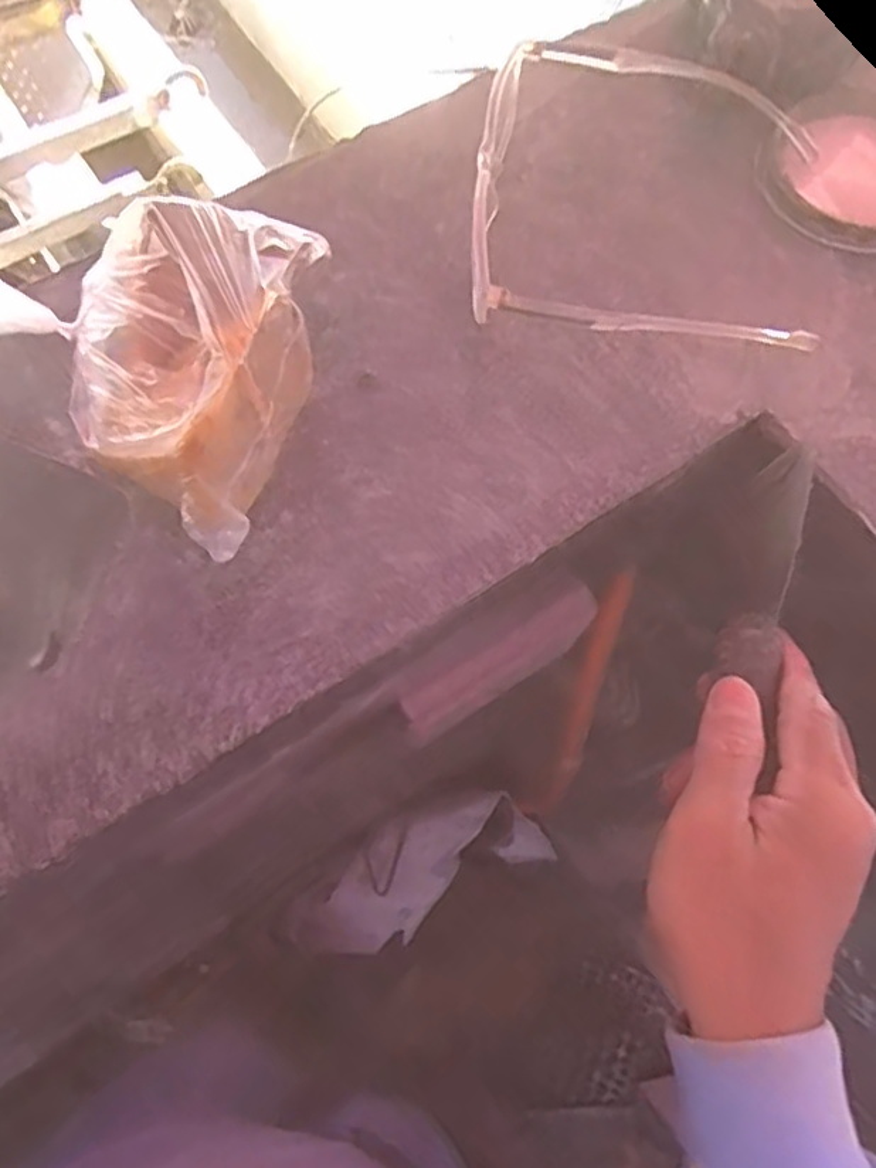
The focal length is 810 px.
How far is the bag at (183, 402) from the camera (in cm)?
29.4
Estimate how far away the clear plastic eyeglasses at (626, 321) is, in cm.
34.9
